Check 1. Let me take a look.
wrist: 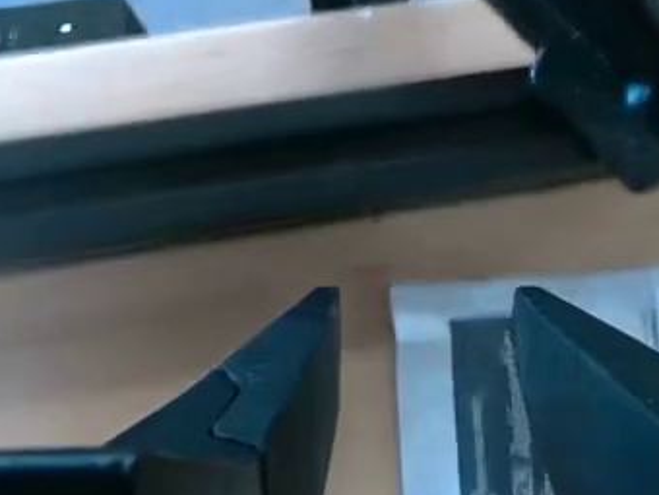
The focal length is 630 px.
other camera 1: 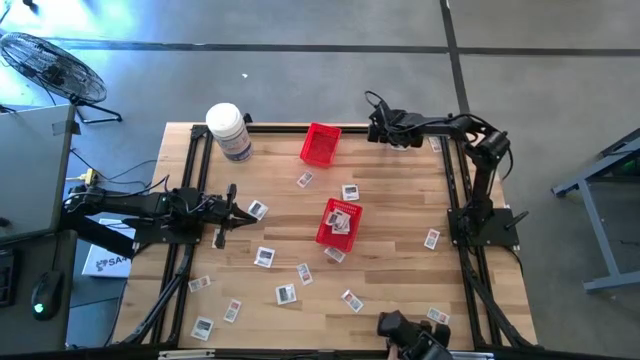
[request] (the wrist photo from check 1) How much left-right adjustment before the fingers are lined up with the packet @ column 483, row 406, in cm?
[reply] 0.9 centimetres to the right
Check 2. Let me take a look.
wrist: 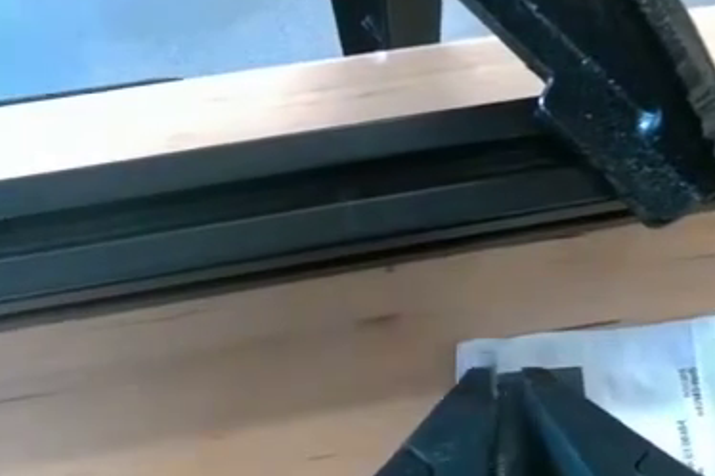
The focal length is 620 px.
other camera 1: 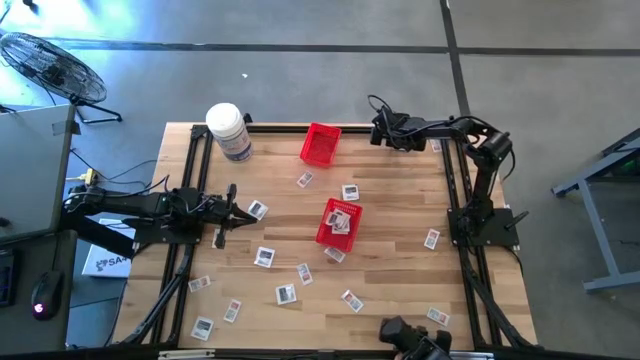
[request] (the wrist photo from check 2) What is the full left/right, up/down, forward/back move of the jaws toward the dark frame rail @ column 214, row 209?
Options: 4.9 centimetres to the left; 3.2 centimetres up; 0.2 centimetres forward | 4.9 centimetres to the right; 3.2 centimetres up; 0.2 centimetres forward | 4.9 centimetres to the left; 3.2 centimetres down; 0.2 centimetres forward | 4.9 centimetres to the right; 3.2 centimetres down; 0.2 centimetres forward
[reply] 4.9 centimetres to the left; 3.2 centimetres up; 0.2 centimetres forward
